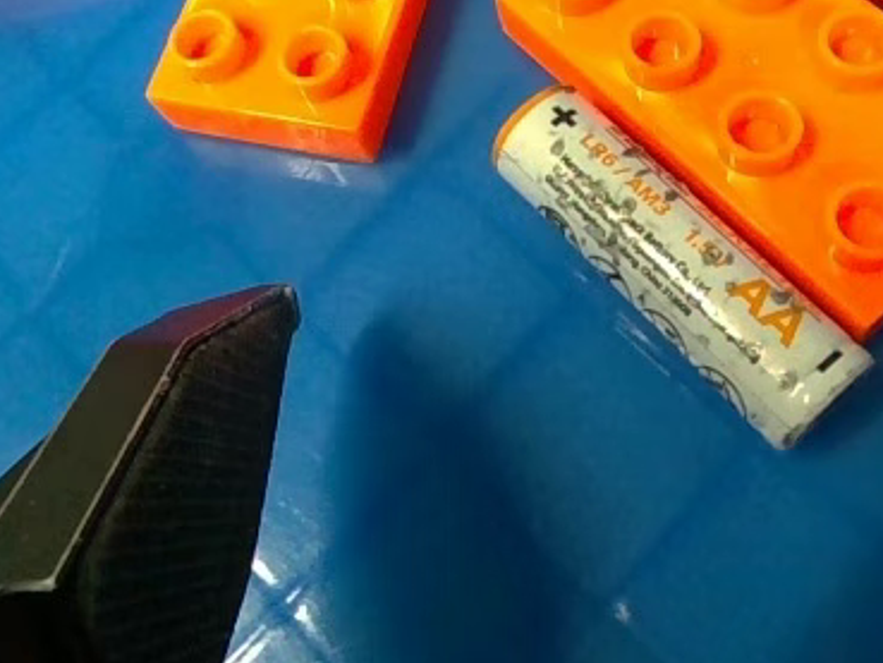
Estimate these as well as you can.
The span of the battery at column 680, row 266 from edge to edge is 1.3 cm.
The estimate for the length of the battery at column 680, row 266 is 4.7 cm.
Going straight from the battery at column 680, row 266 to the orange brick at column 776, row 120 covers 2.2 cm.
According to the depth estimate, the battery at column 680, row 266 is 10.2 cm from the camera.
